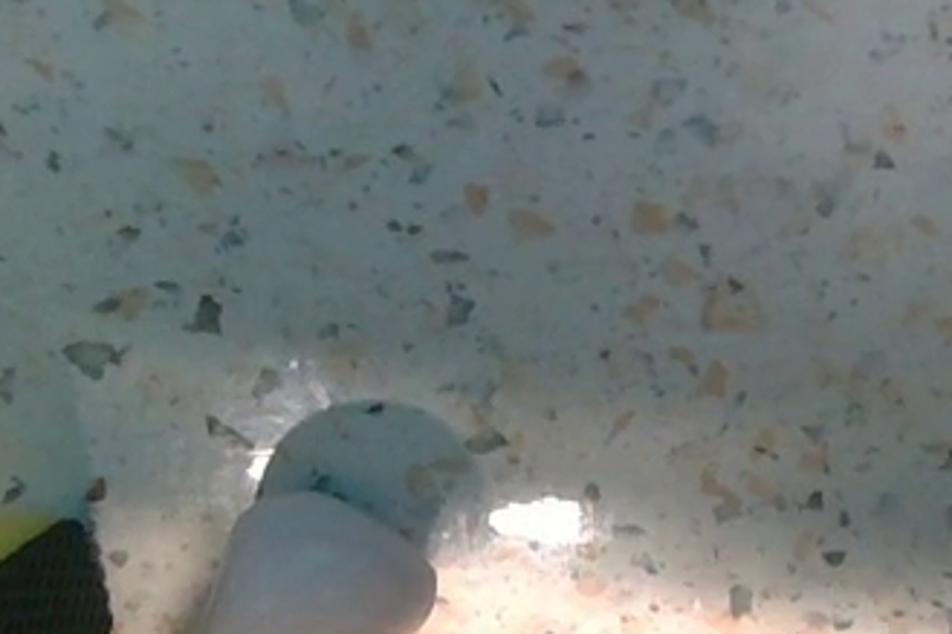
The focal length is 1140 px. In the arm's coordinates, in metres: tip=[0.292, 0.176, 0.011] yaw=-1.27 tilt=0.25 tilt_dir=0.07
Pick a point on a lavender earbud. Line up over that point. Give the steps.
Lavender earbud: pixel (293, 580)
Where the gripper would land: (644, 560)
Gap right in the picture ≈ -0.027 m
Gap up in the picture ≈ 0.005 m
Picture right, in the arm's axes = (cos(yaw), sin(yaw)) = (cos(-1.27), sin(-1.27)) = (0.296, -0.955)
Picture up, in the arm's axes = (-sin(yaw), cos(yaw)) = (0.955, 0.296)
Move = gap right * picture right + gap up * picture up = -0.027 * (0.296, -0.955) + 0.005 * (0.955, 0.296) = (-0.003, 0.027) m
New position = tip + move = (0.292, 0.176) + (-0.003, 0.027) = (0.289, 0.203) m
Length of the move = sqrt((-0.003)^2 + 0.027^2) = 0.027 m
Lined up to begin with (within 0.02 m)? 0.027 >= 0.02, so no
